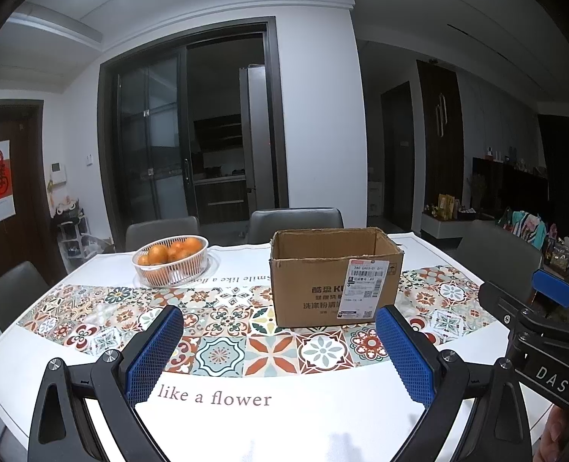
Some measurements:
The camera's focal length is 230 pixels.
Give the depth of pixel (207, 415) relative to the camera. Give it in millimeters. Pixel (207, 415) sits about 234 millimeters away.
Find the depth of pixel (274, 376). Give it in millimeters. It's 309 millimeters away.
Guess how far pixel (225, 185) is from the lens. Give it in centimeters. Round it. The depth is 343 centimeters.
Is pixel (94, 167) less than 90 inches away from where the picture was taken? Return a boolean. true
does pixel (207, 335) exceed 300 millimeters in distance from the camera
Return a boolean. true
